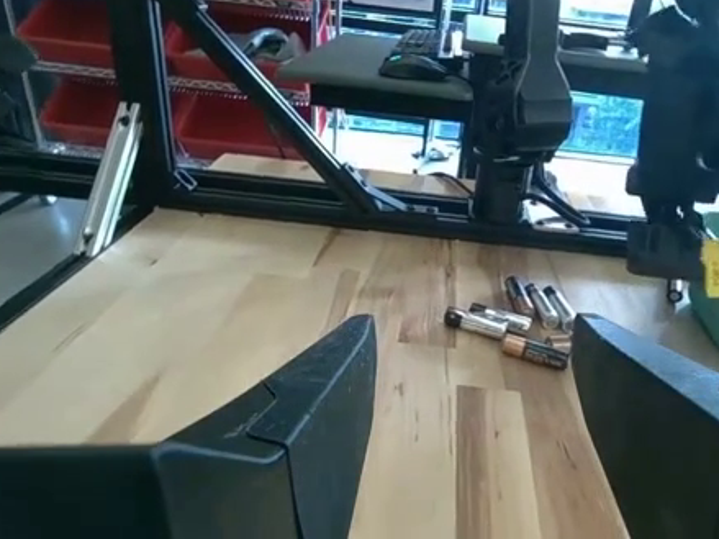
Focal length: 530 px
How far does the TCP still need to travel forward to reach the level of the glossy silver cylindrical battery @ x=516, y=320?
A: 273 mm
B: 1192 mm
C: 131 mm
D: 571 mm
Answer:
A
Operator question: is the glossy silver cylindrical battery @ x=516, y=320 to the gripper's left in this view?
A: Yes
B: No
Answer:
B
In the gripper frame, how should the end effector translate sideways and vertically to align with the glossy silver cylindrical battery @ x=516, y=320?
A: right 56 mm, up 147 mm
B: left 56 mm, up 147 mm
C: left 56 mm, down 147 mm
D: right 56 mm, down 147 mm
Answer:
D
